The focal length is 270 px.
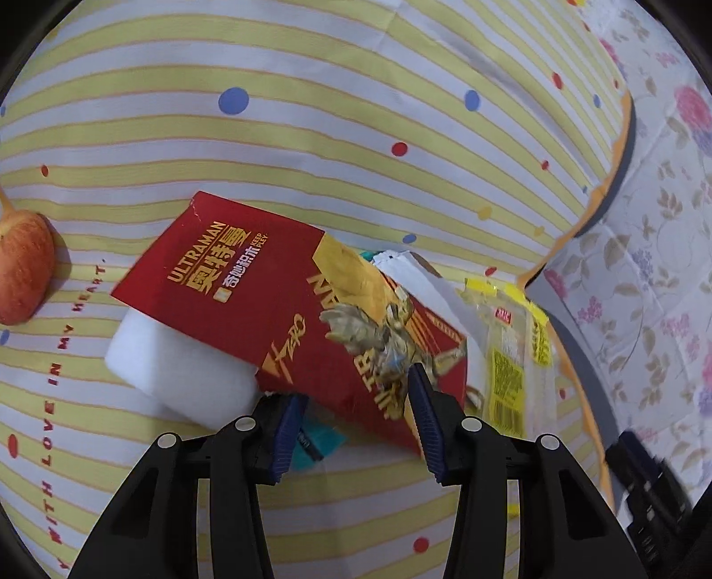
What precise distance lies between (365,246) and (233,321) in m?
0.130

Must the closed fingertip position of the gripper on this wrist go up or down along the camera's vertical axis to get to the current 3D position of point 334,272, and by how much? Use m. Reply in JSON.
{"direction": "up", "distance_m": 0.049}

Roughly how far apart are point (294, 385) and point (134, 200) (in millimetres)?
140

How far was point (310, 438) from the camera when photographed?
0.111 metres

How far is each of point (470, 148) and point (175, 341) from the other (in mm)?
195

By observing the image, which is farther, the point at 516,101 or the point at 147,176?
the point at 516,101

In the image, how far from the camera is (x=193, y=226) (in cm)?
11.6

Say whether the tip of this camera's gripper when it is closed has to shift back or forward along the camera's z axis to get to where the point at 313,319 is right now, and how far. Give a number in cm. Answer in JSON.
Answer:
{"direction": "back", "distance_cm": 1.8}

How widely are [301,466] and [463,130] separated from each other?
0.204 metres

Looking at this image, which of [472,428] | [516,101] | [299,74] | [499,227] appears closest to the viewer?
[472,428]

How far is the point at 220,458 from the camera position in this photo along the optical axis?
0.059 m

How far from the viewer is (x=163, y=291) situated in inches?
3.77

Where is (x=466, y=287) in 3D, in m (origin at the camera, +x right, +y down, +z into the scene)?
(0.103, -0.015, 0.247)

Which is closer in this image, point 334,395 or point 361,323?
point 334,395

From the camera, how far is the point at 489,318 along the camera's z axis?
0.214m

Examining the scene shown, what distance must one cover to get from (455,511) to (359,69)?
238 mm

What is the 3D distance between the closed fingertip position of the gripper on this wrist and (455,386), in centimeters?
6.1

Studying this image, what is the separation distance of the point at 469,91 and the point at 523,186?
3.94 inches

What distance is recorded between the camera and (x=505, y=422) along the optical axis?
0.159 metres

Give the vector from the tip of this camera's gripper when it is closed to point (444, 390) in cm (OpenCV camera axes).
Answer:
(4.8, 1.3, 1.0)

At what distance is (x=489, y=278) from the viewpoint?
0.276 metres

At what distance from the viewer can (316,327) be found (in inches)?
4.40

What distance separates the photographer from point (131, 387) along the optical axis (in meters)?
0.096

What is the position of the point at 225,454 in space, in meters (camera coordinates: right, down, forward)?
(-0.037, 0.042, 0.062)

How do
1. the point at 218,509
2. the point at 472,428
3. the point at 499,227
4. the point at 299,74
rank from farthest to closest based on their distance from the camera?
the point at 499,227 → the point at 299,74 → the point at 472,428 → the point at 218,509

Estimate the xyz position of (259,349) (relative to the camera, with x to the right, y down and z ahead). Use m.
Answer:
(-0.037, 0.017, 0.097)

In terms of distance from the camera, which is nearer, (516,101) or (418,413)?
(418,413)
